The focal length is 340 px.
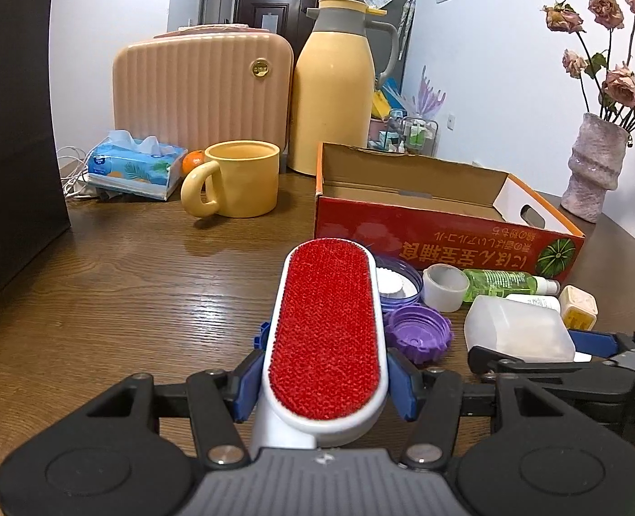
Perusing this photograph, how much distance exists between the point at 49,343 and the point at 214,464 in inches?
10.11

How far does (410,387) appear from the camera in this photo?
101 millimetres

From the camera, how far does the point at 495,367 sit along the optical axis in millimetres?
177

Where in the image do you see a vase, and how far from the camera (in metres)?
[594, 164], 0.529 metres

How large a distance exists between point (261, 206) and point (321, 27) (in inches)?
12.53

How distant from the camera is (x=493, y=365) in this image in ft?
0.597

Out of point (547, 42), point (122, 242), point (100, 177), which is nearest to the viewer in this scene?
point (122, 242)

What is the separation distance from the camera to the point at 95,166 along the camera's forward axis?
1.285 ft

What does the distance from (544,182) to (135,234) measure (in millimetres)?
1263

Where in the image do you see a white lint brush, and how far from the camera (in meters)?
(325, 323), 0.148 meters

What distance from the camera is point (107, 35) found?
75.31 inches

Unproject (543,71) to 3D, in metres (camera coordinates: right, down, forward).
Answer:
(0.861, -0.733, 0.944)

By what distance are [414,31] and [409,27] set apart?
120mm

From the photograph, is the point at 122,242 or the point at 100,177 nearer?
the point at 122,242

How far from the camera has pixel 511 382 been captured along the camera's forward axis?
0.086 meters

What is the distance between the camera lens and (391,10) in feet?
7.741

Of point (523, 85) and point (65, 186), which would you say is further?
point (523, 85)

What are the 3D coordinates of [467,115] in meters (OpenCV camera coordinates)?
(0.811, -0.783, 1.603)

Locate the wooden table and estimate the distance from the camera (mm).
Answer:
(147,297), 273 mm

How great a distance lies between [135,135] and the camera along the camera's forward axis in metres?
0.488

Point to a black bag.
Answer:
(10, 143)

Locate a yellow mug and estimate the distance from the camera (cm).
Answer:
(237, 178), 38.1 cm
